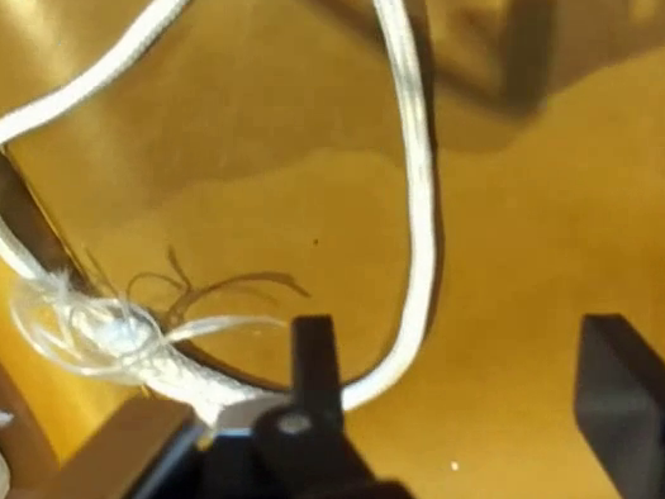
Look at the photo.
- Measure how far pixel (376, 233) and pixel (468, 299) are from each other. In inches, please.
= 1.3
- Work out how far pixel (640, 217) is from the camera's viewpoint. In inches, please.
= 9.8
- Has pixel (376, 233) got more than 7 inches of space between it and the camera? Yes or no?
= Yes
